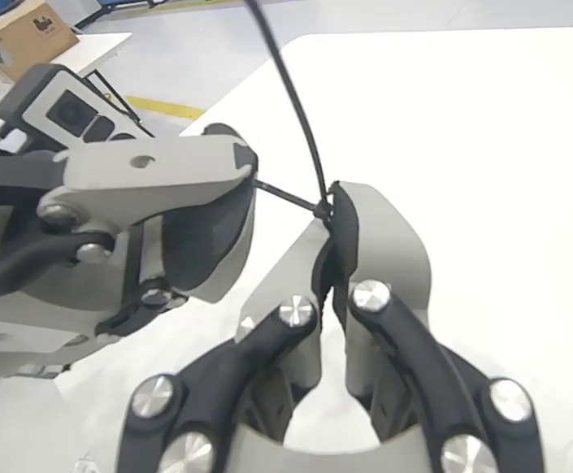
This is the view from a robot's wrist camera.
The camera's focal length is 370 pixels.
**Question:** What's the depth of point (301, 184) in this frame?
**Answer:** About 38.7 centimeters.

**Question:** Which has the lower depth value, point (382, 264) or point (310, 216)?
**Answer:** Point (382, 264).

**Question:** Report the point-to-point distance between point (455, 129) and point (301, 184).
**Answer:** About 16.9 centimeters.

**Question:** Is it point (455, 129) or point (333, 96) that's closer to the camera?
**Answer:** Point (455, 129).

**Question:** Which has the larger distance to the camera, point (190, 113) or point (223, 357)?
**Answer:** Point (190, 113).

**Question:** Between point (333, 96) and point (223, 357), how far is it?
**Answer:** About 44.2 centimeters.

**Question:** Please determine how far apart point (190, 113) and point (382, 264) are.
**Answer:** About 229.6 centimeters.

